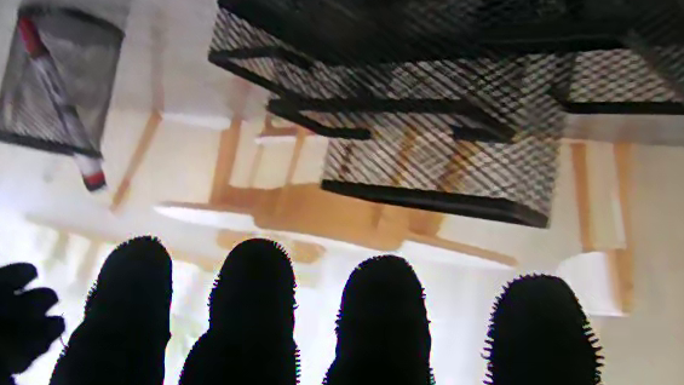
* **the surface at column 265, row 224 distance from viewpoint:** 0.678 m
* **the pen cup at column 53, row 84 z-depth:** 0.450 m
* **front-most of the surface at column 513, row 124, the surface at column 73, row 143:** the surface at column 513, row 124
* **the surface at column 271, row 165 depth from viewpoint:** 0.712 m
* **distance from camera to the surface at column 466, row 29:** 0.290 m
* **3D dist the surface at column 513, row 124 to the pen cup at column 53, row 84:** 0.320 m
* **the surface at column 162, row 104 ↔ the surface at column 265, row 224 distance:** 0.198 m
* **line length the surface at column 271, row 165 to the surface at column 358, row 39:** 0.398 m
